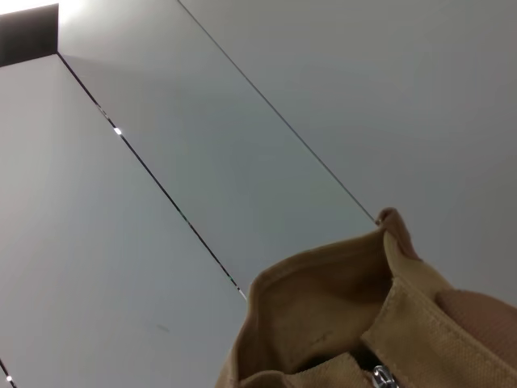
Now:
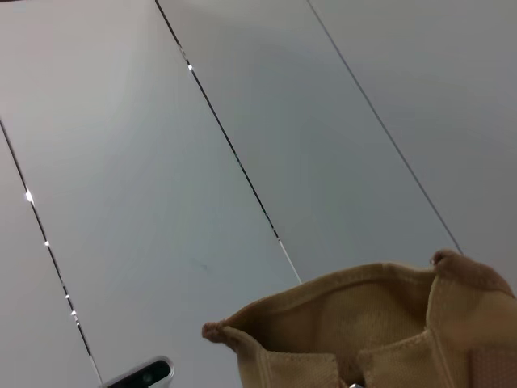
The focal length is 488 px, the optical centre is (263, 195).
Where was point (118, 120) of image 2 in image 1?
[43, 191]
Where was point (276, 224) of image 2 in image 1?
[227, 266]
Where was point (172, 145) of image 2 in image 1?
[105, 206]
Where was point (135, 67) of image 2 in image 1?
[54, 134]
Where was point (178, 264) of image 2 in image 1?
[130, 329]
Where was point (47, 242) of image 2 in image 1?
out of view
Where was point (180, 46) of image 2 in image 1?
[98, 105]
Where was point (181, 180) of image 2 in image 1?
[120, 240]
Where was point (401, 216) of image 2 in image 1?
[344, 235]
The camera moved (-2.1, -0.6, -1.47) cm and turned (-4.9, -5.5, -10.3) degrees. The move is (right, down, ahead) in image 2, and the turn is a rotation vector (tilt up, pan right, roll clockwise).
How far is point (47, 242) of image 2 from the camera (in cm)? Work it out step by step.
Match in image 1: out of view, so can't triangulate
Depth ≈ 80.5 cm
